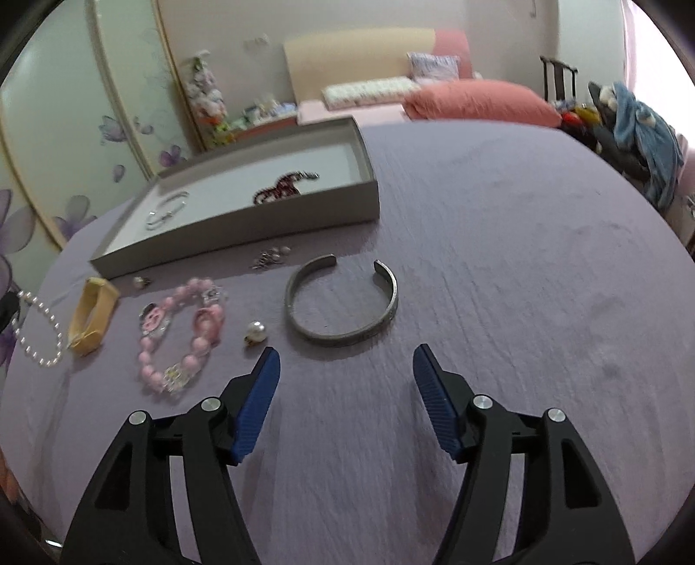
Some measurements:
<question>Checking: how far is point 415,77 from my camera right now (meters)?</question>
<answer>1.525 m</answer>
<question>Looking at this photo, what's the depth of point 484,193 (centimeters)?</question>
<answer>20.9 cm</answer>
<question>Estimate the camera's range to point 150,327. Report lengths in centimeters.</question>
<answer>15.1 cm</answer>
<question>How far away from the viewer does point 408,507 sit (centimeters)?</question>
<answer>8.1 cm</answer>
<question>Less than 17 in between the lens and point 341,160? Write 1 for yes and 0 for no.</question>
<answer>1</answer>
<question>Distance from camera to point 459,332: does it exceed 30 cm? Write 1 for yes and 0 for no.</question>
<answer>0</answer>
